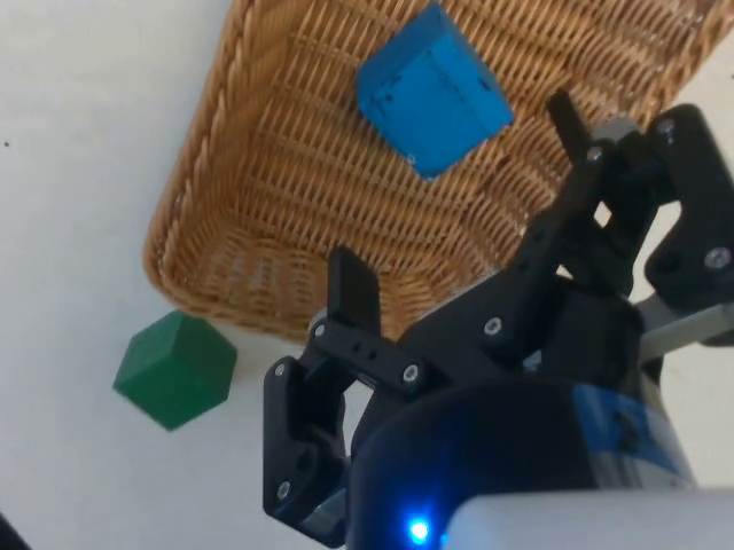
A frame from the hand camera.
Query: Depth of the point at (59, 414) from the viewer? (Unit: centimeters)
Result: 50.6 cm
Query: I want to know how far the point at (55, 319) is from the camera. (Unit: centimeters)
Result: 45.5 cm
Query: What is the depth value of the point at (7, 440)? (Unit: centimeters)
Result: 52.1 cm
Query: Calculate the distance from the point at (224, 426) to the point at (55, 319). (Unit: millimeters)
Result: 140 mm
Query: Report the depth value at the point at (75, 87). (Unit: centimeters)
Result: 36.5 cm
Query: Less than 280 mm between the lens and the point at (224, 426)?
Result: no
